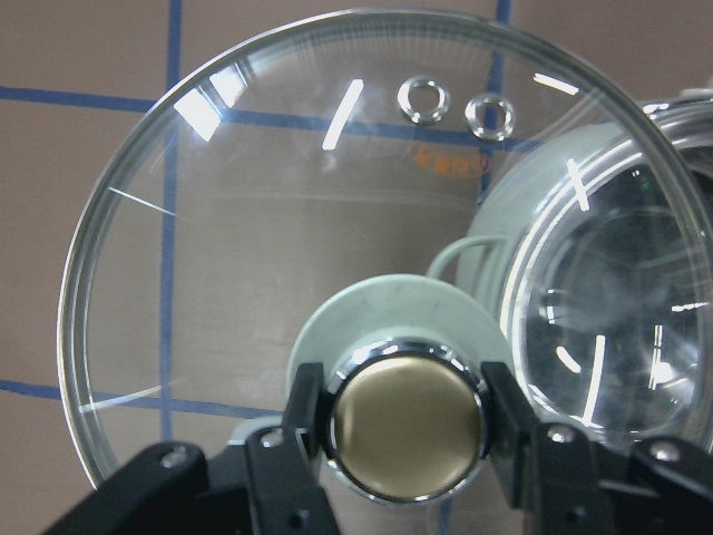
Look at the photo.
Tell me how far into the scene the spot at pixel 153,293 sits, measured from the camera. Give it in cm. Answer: 42.1 centimetres
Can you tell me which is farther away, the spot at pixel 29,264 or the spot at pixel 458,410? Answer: the spot at pixel 29,264
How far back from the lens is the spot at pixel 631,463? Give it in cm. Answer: 10.2 centimetres
